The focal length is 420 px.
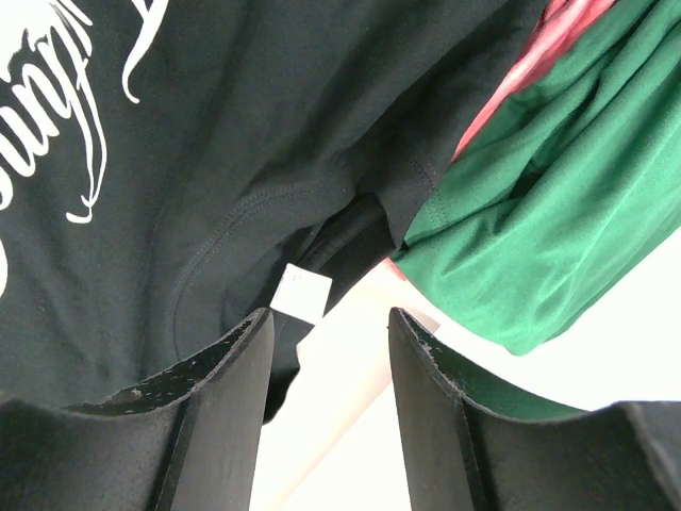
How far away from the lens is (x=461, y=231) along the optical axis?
19.4cm

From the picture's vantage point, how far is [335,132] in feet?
0.592

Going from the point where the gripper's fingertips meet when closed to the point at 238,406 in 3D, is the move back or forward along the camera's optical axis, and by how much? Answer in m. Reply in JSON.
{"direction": "back", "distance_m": 0.055}

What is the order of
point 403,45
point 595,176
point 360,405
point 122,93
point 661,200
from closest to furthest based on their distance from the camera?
point 122,93 < point 403,45 < point 595,176 < point 661,200 < point 360,405

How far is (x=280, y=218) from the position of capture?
0.648 ft

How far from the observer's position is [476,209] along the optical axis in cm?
19.3

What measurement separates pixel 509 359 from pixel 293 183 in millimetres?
282

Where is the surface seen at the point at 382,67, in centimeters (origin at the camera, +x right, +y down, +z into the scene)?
(1.8, -8.0, 17.4)

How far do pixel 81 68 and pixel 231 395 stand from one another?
11.5 centimetres

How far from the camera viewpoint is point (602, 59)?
178 mm

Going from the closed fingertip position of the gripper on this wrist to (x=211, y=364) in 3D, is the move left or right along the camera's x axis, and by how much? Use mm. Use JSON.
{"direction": "left", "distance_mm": 25}

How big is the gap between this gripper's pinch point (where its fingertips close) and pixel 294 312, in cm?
6.7

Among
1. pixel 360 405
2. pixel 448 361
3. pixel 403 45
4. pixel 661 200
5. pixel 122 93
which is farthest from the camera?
pixel 360 405

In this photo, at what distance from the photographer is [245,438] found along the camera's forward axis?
101 mm

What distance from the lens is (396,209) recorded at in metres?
0.188

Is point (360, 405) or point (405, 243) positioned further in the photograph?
point (360, 405)

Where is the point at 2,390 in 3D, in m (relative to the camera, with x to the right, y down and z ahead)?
(-0.146, 0.057, 0.178)

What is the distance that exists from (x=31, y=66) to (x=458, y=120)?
159mm

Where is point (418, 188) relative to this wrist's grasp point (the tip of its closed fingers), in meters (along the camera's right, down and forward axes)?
(0.039, -0.052, 0.038)

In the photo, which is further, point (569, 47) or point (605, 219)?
point (605, 219)

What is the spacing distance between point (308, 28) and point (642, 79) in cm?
14.0

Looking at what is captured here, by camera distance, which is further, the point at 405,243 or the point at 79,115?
the point at 405,243

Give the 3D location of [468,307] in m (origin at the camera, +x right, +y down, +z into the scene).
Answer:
(0.071, 0.027, 0.231)

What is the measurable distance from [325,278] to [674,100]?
0.173 m

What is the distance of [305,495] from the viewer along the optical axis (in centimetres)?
39.4

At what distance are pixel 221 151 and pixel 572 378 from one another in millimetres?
323

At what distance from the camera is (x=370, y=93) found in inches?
6.92
